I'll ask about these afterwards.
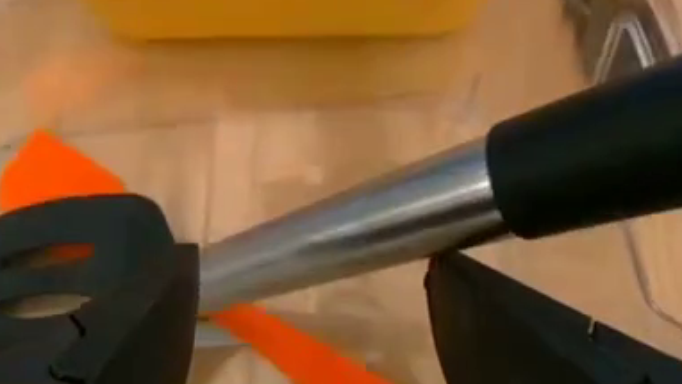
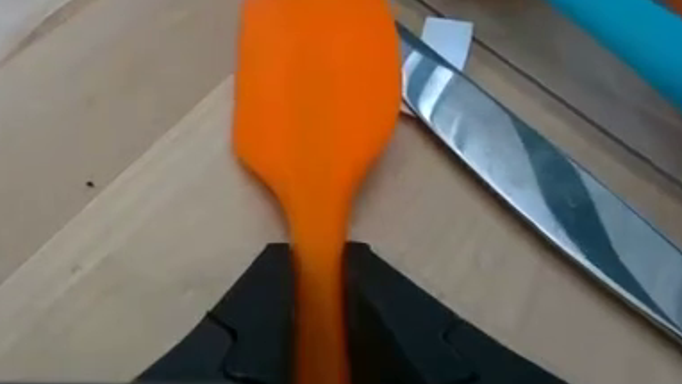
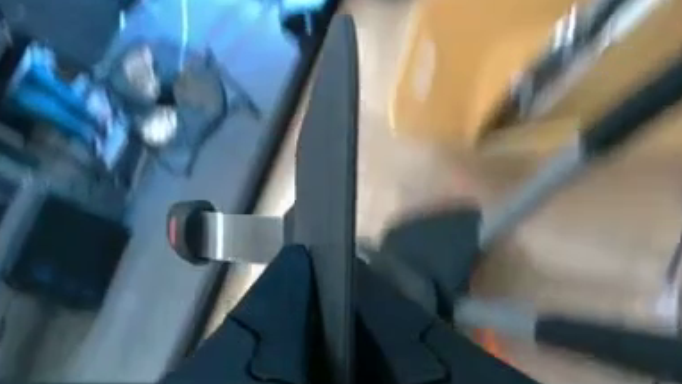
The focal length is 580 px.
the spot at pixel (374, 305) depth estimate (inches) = 3
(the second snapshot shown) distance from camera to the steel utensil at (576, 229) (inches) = 4
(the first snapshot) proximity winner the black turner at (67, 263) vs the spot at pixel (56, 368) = spot at pixel (56, 368)
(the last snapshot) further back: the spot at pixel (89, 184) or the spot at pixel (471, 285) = spot at pixel (89, 184)
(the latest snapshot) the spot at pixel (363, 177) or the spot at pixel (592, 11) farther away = spot at pixel (363, 177)
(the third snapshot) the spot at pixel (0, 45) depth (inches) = 108
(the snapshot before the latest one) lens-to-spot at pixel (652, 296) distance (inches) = 4
